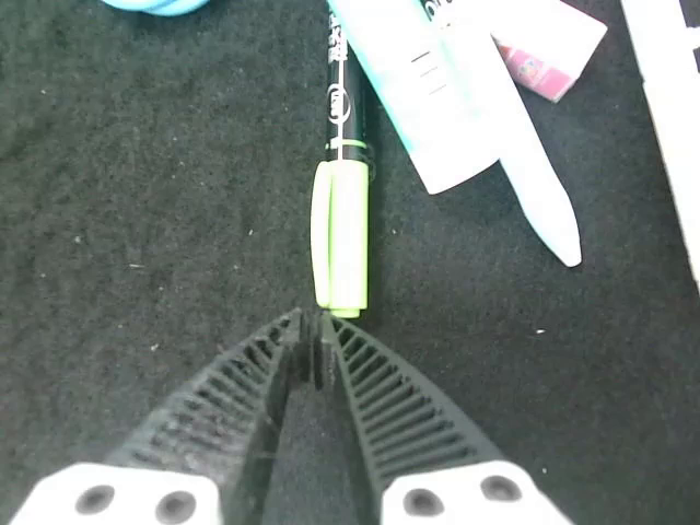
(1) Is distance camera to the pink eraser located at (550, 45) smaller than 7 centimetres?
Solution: No.
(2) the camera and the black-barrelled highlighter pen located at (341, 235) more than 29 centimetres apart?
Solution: No.
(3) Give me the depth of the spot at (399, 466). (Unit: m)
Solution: ~0.080 metres.
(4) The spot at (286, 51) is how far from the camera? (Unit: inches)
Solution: ~5.7 inches.
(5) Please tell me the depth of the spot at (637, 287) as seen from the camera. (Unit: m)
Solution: ~0.134 metres.
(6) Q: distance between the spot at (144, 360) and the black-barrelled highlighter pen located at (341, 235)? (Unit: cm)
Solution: ~6.7 centimetres.
